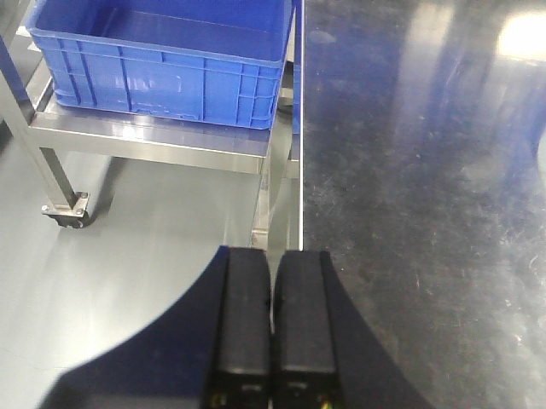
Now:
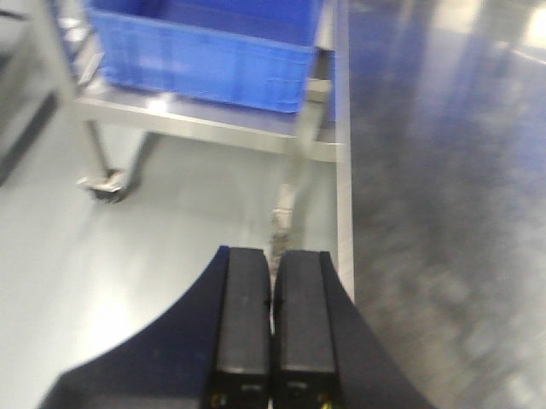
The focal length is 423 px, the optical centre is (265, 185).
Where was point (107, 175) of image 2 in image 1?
[72, 202]
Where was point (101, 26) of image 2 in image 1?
[48, 48]
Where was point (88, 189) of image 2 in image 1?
[53, 215]
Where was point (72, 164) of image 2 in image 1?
[36, 186]
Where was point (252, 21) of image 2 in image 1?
[219, 30]
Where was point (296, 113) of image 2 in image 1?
[269, 130]
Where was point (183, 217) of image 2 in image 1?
[158, 238]
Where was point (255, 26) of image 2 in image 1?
[223, 35]
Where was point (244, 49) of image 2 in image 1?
[209, 67]
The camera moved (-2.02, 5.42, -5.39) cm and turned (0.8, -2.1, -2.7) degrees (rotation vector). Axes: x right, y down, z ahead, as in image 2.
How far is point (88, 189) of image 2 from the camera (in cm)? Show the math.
Match in image 1: (53, 215)
Lens distortion: small
Corrected for the turn = (53, 215) rotated by (-0.8, 2.1, 2.7) degrees = (71, 211)
Shift in y = 211 - 189 = 22 px
Pixels from centre = 211 - 185 = 26 px
Depth = (focal length × move down - pixels from centre × move ahead) / shift = (423 × 5.42 - 26 × (-5.39)) / 22 = (2292.66 - (-140.14)) / 22 = 2432.8 / 22 = 110.6 cm
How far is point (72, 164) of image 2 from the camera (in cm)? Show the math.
Match in image 1: (36, 186)
Lens distortion: small
Corrected for the turn = (36, 186) rotated by (-0.8, 2.1, 2.7) degrees = (56, 182)
Shift in y = 182 - 164 = 18 px
Pixels from centre = 182 - 185 = -3 px
Depth = (focal length × move down - pixels from centre × move ahead) / shift = (423 × 5.42 - (-3) × (-5.39)) / 18 = (2292.66 - 16.17) / 18 = 2276.49 / 18 = 126.5 cm
